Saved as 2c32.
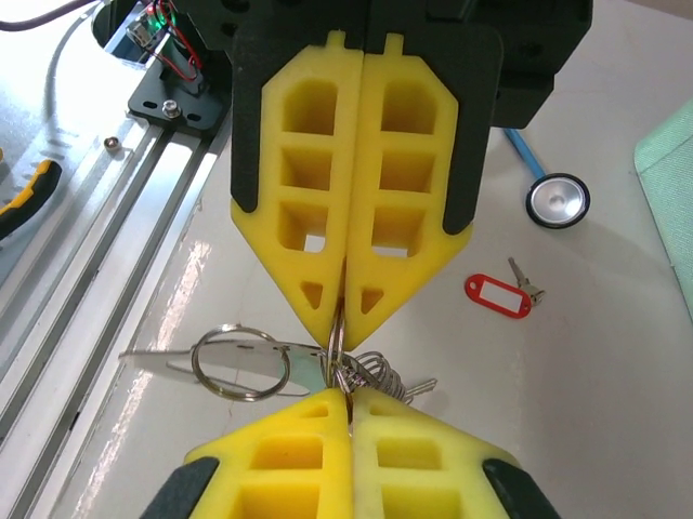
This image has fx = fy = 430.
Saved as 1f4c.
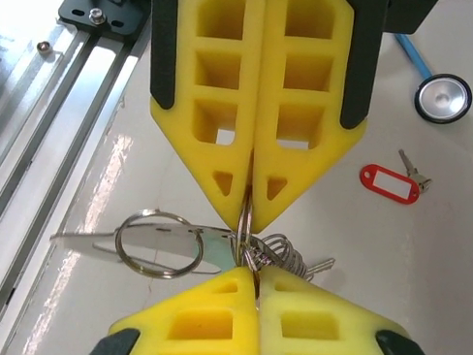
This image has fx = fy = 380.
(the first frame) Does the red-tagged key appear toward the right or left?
Right.

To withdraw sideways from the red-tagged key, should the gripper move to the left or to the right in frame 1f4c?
Left.

